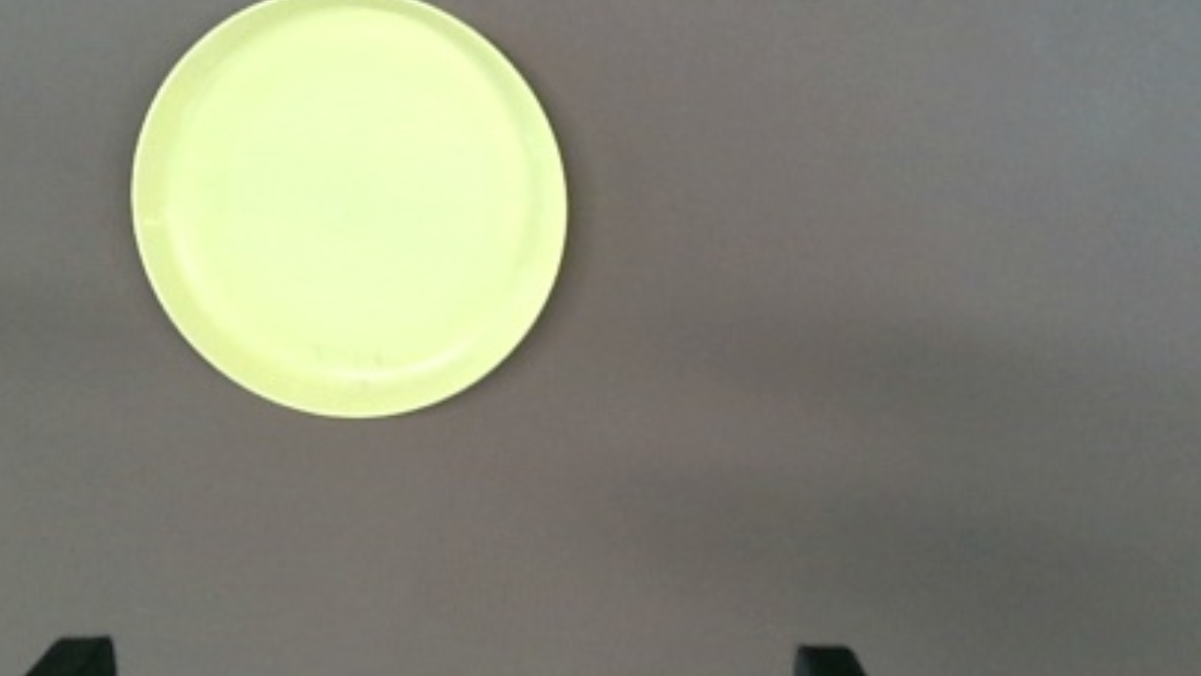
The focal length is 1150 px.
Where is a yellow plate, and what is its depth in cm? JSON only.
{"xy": [348, 170], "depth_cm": 50.1}
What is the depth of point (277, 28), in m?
0.488
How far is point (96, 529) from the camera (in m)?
0.535
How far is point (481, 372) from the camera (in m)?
0.508
